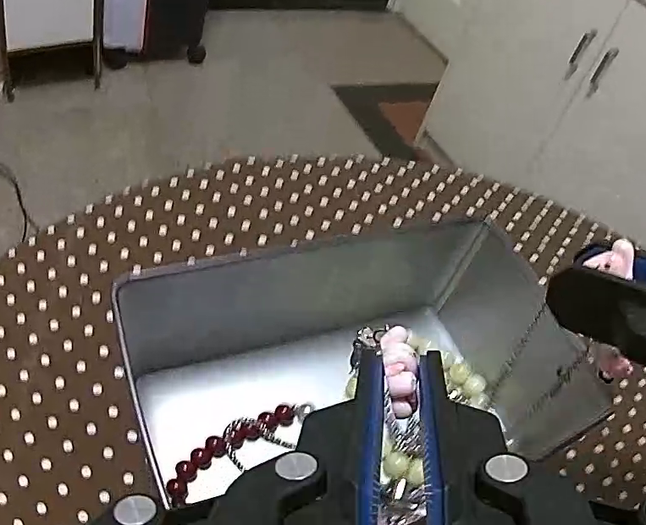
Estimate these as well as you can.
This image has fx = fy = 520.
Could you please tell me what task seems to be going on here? Sorting or picking up jewellery
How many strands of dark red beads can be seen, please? One
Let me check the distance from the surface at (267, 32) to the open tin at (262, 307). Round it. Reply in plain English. About 1.9 m apart.
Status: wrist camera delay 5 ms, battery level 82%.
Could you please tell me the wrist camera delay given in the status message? The wrist camera delay is 5 ms.
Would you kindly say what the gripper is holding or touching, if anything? Pink beads, apparently with a silvery chain
